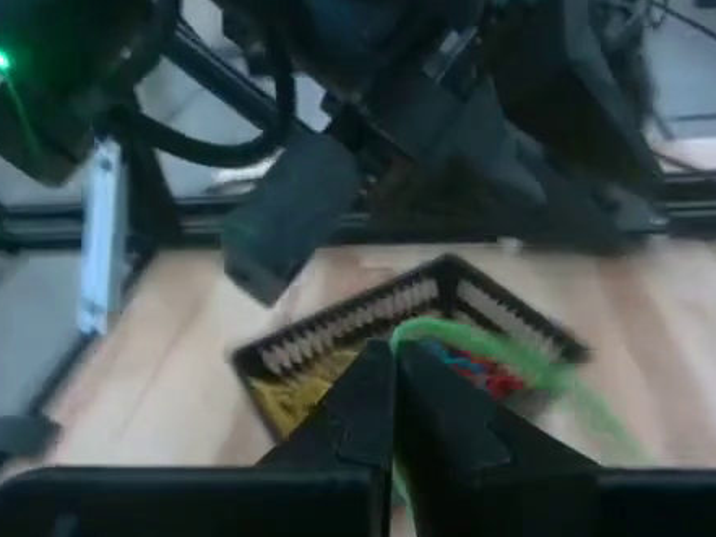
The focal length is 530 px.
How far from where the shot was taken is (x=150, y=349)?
37.2 centimetres

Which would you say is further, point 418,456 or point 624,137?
point 624,137

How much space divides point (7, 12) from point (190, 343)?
280 millimetres

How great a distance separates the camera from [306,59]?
151 millimetres

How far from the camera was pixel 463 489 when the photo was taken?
0.06 metres

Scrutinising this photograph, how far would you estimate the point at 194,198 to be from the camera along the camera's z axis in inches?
20.08

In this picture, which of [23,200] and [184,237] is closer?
[184,237]

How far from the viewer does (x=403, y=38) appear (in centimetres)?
14.2

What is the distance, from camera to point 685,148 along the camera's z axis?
0.53 m

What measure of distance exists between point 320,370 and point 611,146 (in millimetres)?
191

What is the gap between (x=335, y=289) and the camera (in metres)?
0.41

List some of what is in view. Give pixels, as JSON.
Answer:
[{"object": "small black slotted bin", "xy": [406, 323]}]

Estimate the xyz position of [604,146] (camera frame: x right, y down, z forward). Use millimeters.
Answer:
(81, -40, 175)

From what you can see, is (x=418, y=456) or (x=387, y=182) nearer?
(x=418, y=456)

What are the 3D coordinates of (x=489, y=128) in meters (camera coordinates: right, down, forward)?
(0.037, -0.039, 0.148)

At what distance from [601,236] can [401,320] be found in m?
0.19

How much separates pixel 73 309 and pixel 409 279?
27.9 centimetres

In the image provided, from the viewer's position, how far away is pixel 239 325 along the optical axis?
0.38 metres
